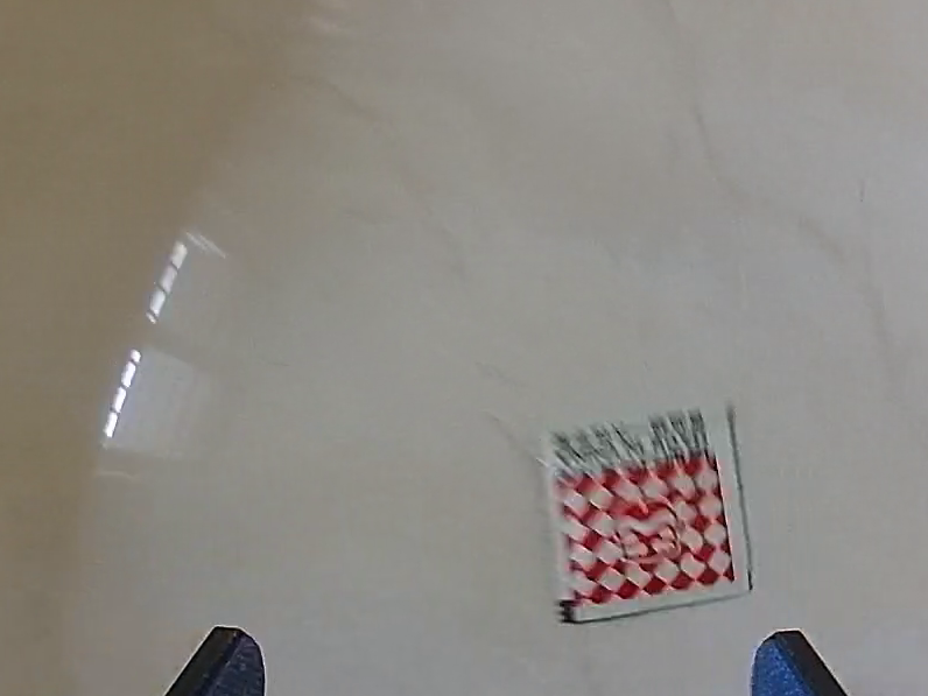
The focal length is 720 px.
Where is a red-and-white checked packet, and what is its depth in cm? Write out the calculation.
Location: (609, 476)
Opposite edges: (555, 524), (740, 502)
Apparent span = sqrt((740 - 555)**2 + (524 - 502)**2) = 186 px
Actual span ~ 5.2 cm
Depth = focal length * actual span / apparent span = 720 * 5.2 / 186 = 20.1 cm
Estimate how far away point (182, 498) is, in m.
0.217
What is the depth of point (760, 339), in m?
0.199
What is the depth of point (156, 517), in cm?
21.7
